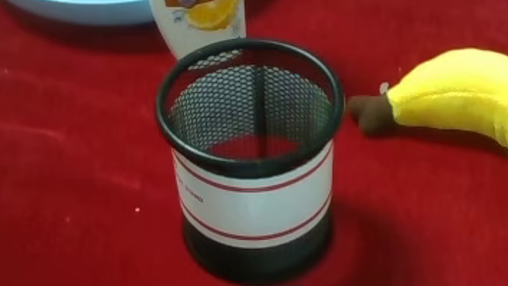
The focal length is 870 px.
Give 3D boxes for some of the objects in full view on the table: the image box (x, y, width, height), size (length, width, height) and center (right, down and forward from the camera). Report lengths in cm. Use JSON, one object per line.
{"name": "black mesh pen holder", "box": [155, 39, 189, 246], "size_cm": [8.5, 8.3, 9.2], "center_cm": [0.0, 1.1, 44.5]}

